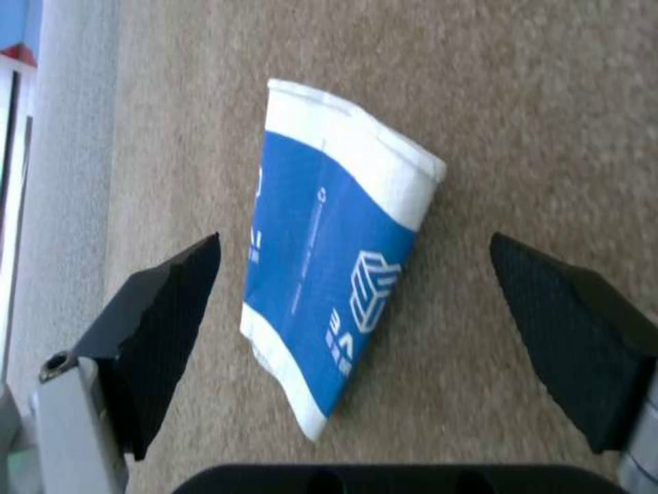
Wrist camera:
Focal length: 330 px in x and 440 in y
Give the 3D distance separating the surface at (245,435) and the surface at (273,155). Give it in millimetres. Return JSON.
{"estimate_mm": 140}
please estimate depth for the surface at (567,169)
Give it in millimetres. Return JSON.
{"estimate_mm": 106}
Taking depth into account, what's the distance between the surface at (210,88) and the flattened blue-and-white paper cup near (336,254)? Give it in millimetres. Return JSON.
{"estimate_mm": 218}
